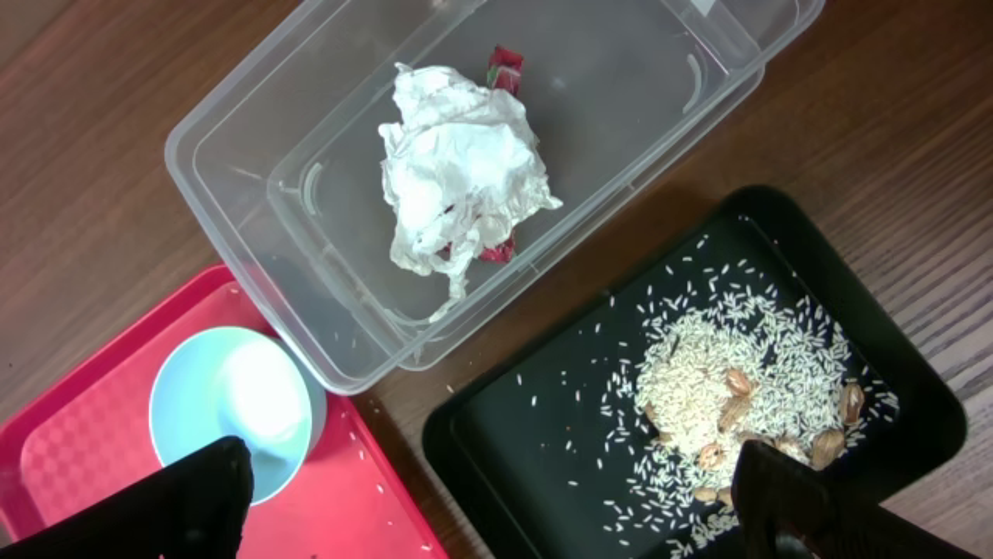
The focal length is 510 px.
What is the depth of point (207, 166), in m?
0.295
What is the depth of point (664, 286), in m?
0.336
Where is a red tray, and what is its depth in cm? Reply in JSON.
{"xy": [78, 452], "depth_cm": 39.9}
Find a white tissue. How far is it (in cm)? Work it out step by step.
Pixel: (463, 165)
Opposite edges: (388, 203), (536, 146)
Span in pixels = √((536 − 388)² + (203 − 146)²) = 159 px
Actual span ≈ 10.1 cm
Distance from the camera = focal length × actual span / span in pixels = 510 × 10.1 / 159 = 32.4 cm
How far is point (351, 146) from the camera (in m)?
0.371
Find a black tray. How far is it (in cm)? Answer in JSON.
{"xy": [539, 517], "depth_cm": 34.5}
